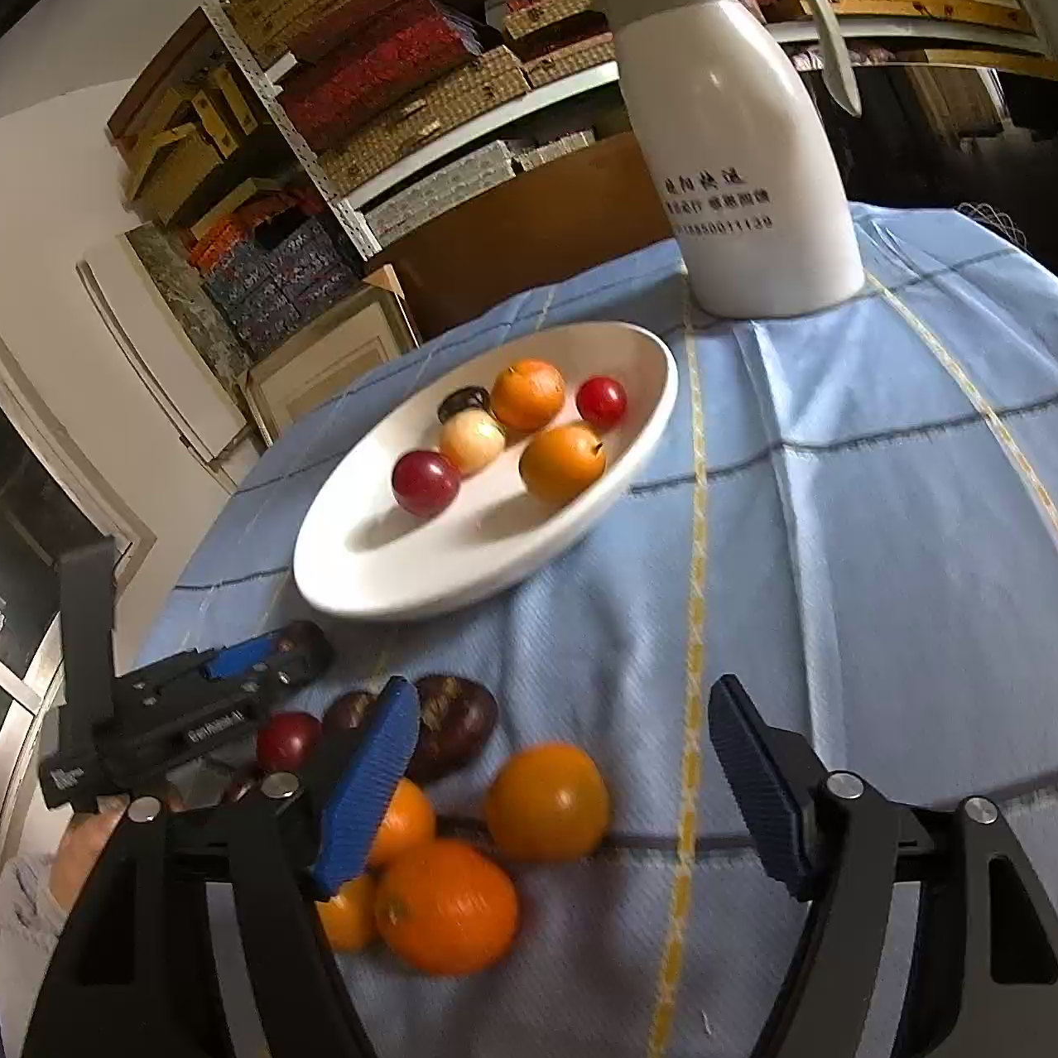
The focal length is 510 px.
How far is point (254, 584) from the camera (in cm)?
38.6
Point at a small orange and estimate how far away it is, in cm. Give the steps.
Location: (527, 397)
Endpoints: (498, 419), (557, 370)
Size in the image = sqrt((557 - 498)**2 + (419 - 370)**2) = 77 px
Actual size ~ 4.7 cm
Distance = focal length * actual size / size in the image = 510 * 4.7 / 77 = 31.1 cm
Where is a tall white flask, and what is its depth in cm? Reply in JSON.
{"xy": [729, 132], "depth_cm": 22.3}
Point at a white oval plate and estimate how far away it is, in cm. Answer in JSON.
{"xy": [366, 561], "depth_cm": 29.9}
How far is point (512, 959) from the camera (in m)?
0.122
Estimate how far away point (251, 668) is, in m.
0.211
